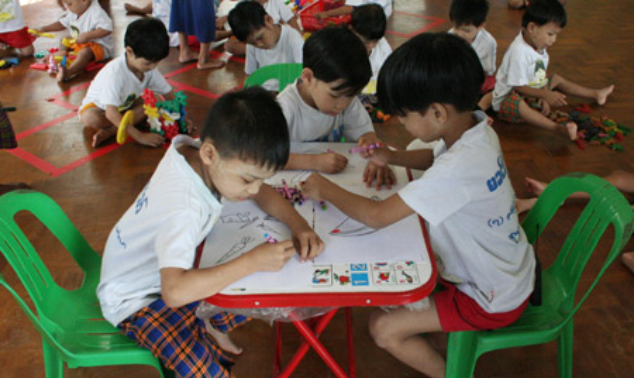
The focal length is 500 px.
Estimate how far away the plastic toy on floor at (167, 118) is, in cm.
331.2
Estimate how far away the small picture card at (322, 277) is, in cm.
118.4
